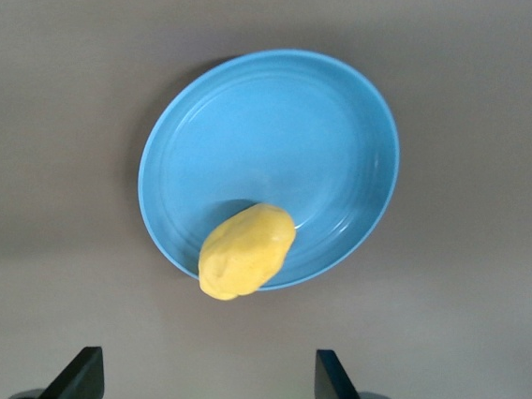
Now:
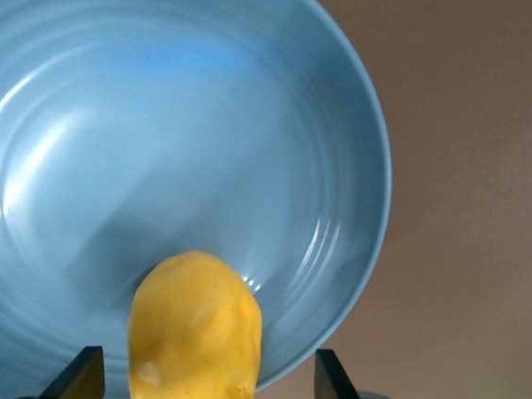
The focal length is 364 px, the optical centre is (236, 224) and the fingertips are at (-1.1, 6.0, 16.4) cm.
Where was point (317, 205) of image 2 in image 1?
[346, 201]
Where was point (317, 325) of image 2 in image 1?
[316, 266]
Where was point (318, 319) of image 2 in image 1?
[318, 263]
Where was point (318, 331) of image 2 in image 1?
[314, 270]
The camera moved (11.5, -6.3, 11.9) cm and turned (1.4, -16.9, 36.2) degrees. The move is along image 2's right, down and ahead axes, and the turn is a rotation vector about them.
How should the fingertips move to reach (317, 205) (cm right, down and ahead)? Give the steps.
Match in image 1: (346, 201)
Lens distortion: small
Corrected for the turn = (346, 201) rotated by (-1.4, 16.9, -36.2) degrees = (431, 103)
Parallax in x = 431 - 317 = 114 px
Pixels from centre = 431 - 236 = 195 px
Depth = (focal length * move right - pixels from centre * move ahead) / parallax = (364 * 11.5 - 195 * 11.9) / 114 = (4186 - 2320.5) / 114 = 1865.5 / 114 = 16.4 cm
Right of the camera = (x - centre x) * depth / focal length = (317 - 236) * 16.4 / 364 = 3.6 cm
Down from the camera = (y - centre y) * depth / focal length = (205 - 224) * 16.4 / 364 = -0.9 cm
Offset = (right, down, depth) - fingertips = (3.6, -0.9, 16.4) - (-1.1, 6.0, 16.4) = (4.7, -6.9, 0.0) cm
Between the fingers? no
